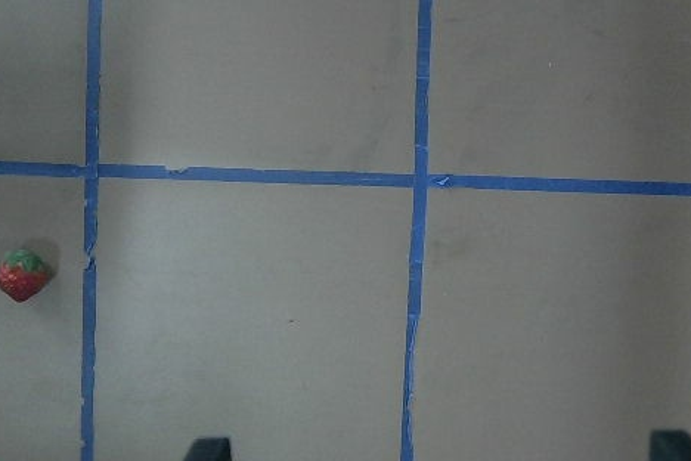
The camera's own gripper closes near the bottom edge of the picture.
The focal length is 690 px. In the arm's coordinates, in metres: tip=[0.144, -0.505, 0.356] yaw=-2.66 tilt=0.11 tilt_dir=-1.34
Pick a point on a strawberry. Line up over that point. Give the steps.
Strawberry: at (22, 274)
Spot straight below the gripper: (393, 282)
Gap right in the image ≈ -0.261 m
Gap up in the image ≈ 0.017 m
Image right, in the arm's axes = (cos(yaw), sin(yaw)) = (cos(-2.66), sin(-2.66)) = (-0.886, -0.463)
Image up, in the arm's axes = (-sin(yaw), cos(yaw)) = (0.463, -0.886)
Move = gap right × image right + gap up × image up = -0.261 × (-0.886, -0.463) + 0.017 × (0.463, -0.886) = (0.239, 0.106) m
New position = tip + move = (0.144, -0.505) + (0.239, 0.106) = (0.383, -0.399) m
Length of the move = √(0.239² + 0.106²) = 0.261 m
Lined up already (within 0.02 m)? 0.261 ≥ 0.02, so no
